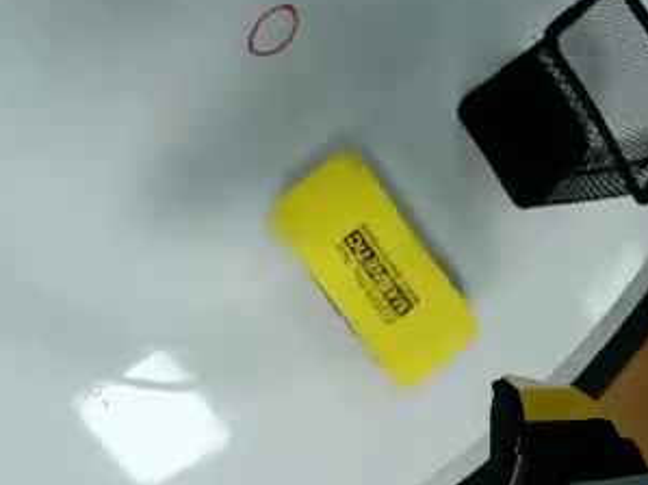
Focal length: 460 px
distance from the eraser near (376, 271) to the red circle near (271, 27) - 0.14 m
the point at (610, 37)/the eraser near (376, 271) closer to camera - the eraser near (376, 271)
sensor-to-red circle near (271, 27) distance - 0.23 m
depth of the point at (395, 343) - 0.21 m
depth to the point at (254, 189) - 0.22 m
